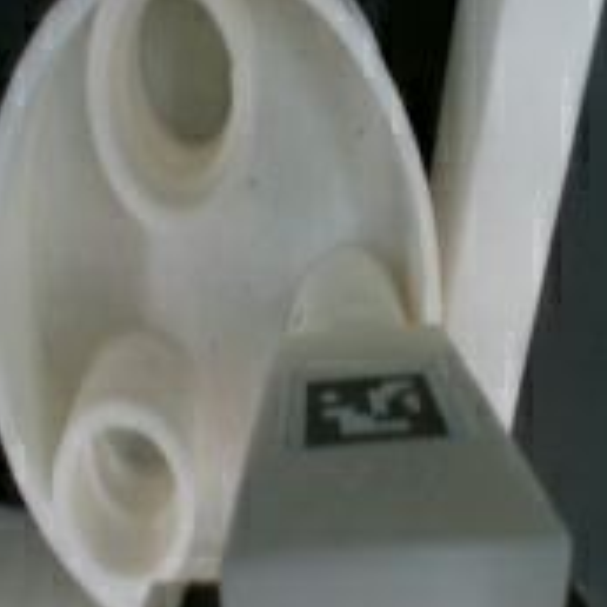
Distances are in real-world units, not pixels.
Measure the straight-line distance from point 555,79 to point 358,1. around 0.05m
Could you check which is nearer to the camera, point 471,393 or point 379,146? point 471,393
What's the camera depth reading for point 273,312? around 0.15m
